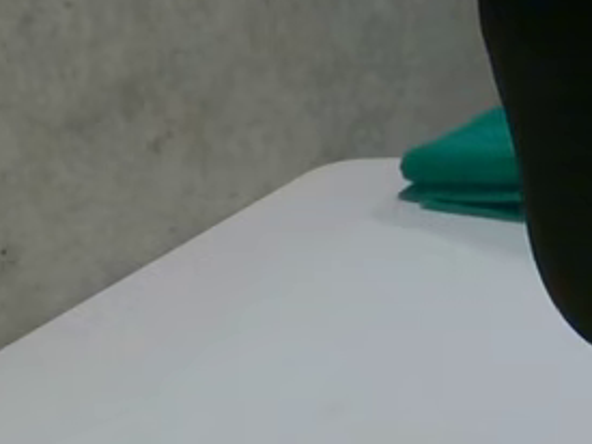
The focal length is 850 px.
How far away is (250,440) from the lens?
1.574ft

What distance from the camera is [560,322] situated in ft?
1.75

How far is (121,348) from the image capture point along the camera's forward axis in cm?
65.0

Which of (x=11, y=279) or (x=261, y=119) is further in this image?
(x=261, y=119)

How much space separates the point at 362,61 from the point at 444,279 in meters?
0.52

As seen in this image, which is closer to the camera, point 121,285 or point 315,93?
point 121,285

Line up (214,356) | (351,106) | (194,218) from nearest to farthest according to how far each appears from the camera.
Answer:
(214,356) < (194,218) < (351,106)

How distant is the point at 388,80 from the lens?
3.694 ft

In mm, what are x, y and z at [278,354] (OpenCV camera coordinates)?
(-13, 89, 575)

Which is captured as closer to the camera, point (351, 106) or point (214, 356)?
point (214, 356)

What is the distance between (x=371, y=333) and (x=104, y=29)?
0.41 metres

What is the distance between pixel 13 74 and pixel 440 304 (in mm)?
407

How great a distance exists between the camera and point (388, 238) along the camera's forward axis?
2.410 ft

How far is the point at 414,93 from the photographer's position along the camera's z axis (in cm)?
116.8

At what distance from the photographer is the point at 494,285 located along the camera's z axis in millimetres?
602

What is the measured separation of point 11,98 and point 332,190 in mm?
354

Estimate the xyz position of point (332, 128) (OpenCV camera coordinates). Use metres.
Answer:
(0.041, -0.113, 1.044)

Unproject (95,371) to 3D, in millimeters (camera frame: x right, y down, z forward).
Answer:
(-149, 112, 617)

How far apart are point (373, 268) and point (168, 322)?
0.17 metres

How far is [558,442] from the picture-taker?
1.397 feet

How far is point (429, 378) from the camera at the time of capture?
50.4 centimetres

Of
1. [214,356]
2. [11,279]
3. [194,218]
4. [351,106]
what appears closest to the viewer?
[214,356]

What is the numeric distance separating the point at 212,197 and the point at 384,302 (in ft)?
1.09
